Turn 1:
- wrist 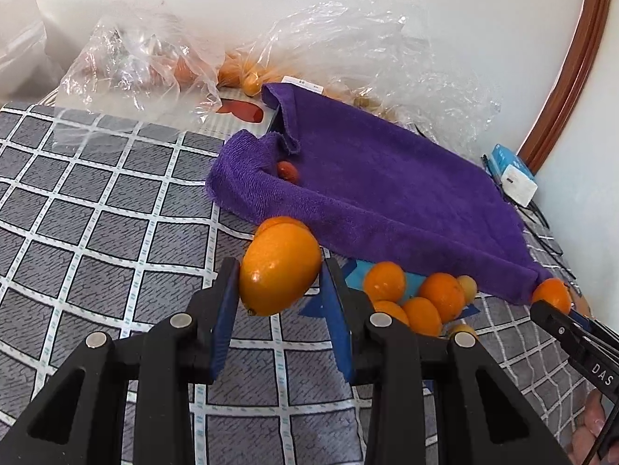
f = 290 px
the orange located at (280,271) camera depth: 10.5 centimeters.
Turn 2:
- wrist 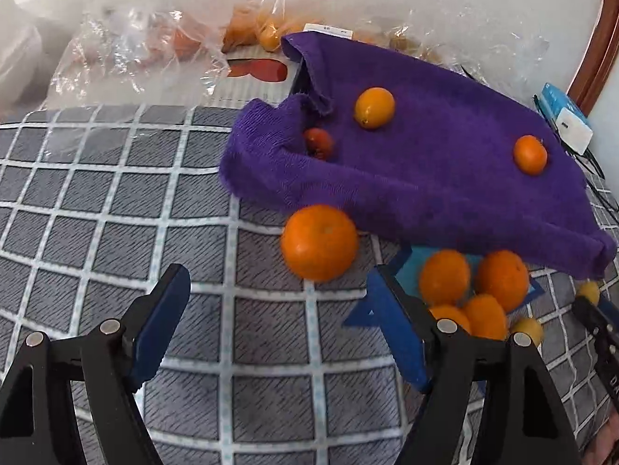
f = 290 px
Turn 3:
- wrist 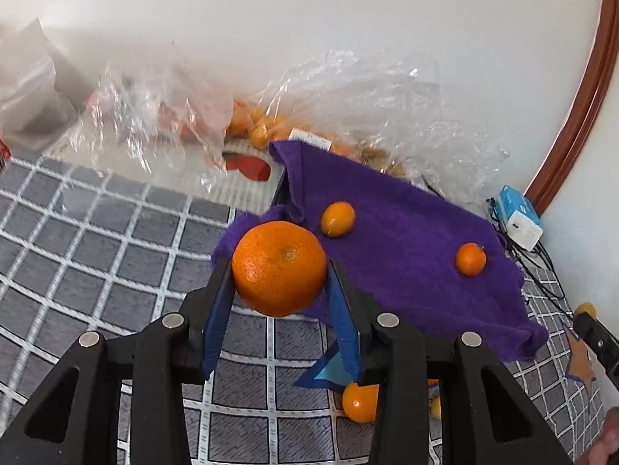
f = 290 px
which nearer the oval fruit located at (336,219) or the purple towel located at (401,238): The oval fruit.
